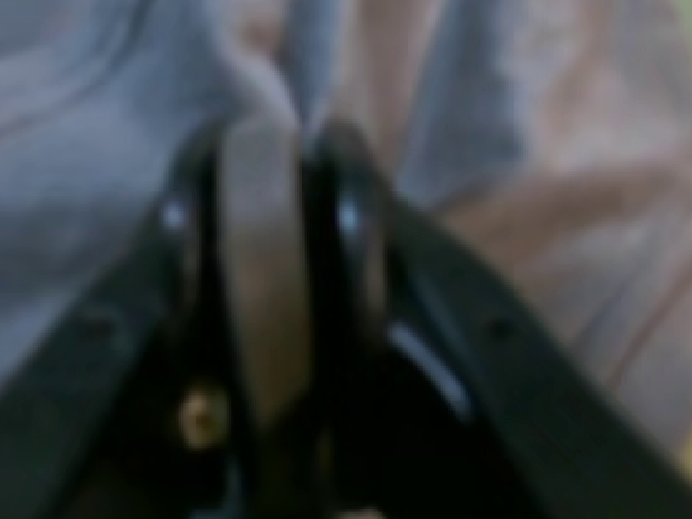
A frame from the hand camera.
I want to know how far the spot at pixel (518, 450) is from the camera.
A: 6.8 centimeters
B: 3.7 centimeters

A

Depth of the spot at pixel (493, 423) from the viewer?
A: 7.1 centimeters
B: 14.3 centimeters
C: 3.5 centimeters

A

Depth to the spot at pixel (75, 382), please.
A: 3.6 centimeters
B: 7.6 centimeters
C: 16.3 centimeters
D: 34.7 centimeters

B

Compute the depth of the spot at pixel (395, 232) in camera coordinates.
A: 3.4 centimeters
B: 2.0 centimeters
C: 5.7 centimeters
D: 9.7 centimeters

D

Which of the spot at pixel (470, 291) and the spot at pixel (566, 480) is at the front, depth-wise?
A: the spot at pixel (566, 480)
B: the spot at pixel (470, 291)

A

Tell me the distance between the spot at pixel (470, 291) and the spot at pixel (566, 480).
A: 2.7 centimeters
B: 1.5 centimeters

A

